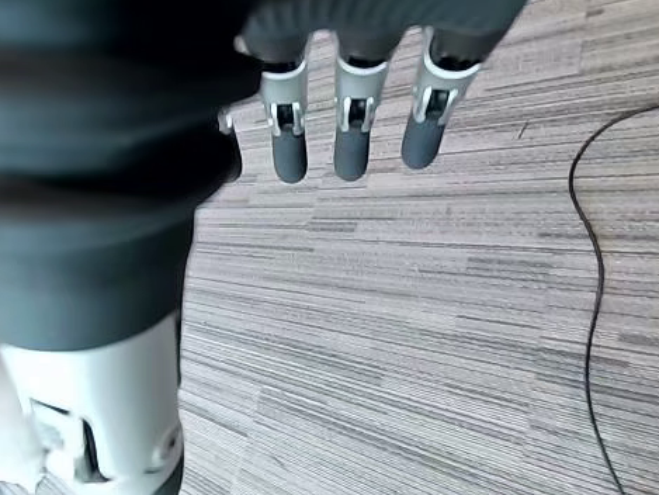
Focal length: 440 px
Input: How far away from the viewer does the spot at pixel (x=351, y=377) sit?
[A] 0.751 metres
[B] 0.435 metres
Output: A
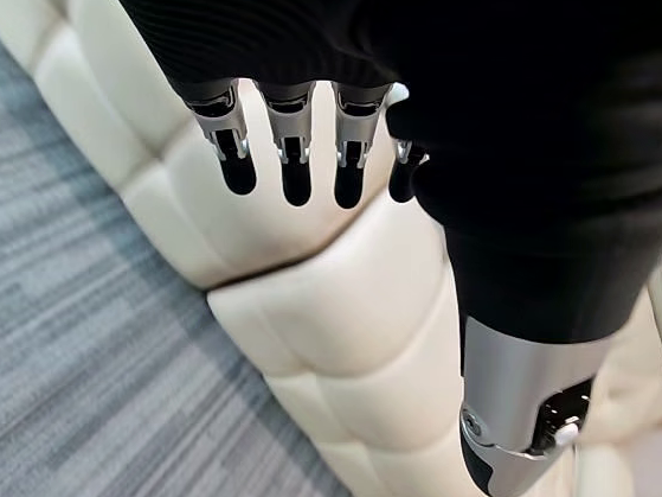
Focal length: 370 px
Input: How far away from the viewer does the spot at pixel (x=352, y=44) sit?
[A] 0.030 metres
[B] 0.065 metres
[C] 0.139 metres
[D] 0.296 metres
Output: B
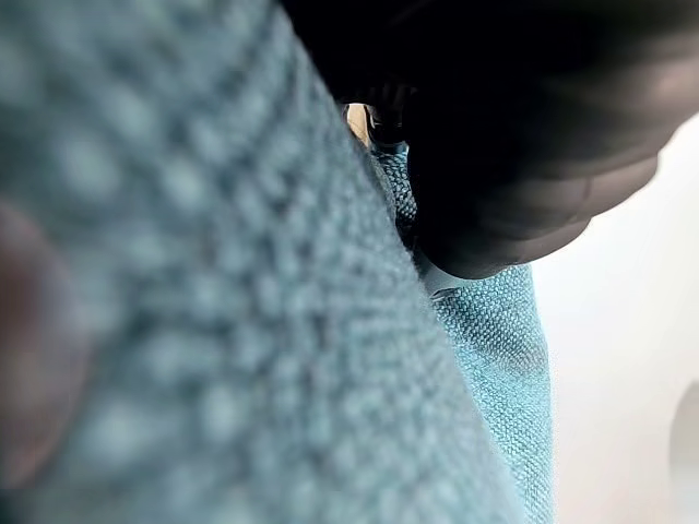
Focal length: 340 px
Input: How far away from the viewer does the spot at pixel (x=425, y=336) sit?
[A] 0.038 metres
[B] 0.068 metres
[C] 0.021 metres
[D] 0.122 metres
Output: B
